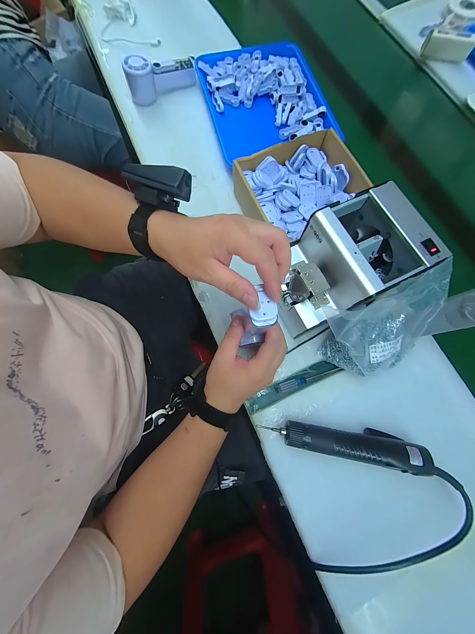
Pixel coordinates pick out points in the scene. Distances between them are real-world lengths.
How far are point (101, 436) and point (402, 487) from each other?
399 millimetres

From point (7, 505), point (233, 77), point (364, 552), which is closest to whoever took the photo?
point (7, 505)

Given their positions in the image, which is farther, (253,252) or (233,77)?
(233,77)

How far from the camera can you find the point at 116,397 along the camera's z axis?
0.933 ft

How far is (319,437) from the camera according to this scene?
308 millimetres

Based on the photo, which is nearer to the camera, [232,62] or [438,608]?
[438,608]

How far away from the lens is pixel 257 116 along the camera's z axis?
51.0 cm

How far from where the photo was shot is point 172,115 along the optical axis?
0.501 m

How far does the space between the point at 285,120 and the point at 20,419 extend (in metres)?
0.668

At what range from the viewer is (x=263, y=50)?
0.506 metres

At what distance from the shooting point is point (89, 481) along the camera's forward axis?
9.18 inches

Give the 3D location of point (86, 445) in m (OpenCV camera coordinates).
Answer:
(-0.165, 0.141, 0.238)

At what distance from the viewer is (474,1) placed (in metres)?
0.580

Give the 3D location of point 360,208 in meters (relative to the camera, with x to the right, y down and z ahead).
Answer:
(0.170, -0.151, 0.302)

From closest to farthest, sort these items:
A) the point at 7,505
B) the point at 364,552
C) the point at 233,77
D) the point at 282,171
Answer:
the point at 7,505
the point at 364,552
the point at 282,171
the point at 233,77

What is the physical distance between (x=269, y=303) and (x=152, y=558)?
327mm

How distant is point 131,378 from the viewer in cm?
31.3

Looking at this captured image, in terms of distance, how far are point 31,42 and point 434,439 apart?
127.8 cm

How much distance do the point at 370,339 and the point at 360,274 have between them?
104 mm

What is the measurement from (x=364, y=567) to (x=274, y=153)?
635mm

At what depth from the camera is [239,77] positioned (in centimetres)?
49.1

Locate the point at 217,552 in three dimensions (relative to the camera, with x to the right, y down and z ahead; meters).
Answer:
(-0.086, 0.980, 0.910)

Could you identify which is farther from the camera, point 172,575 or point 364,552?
point 172,575
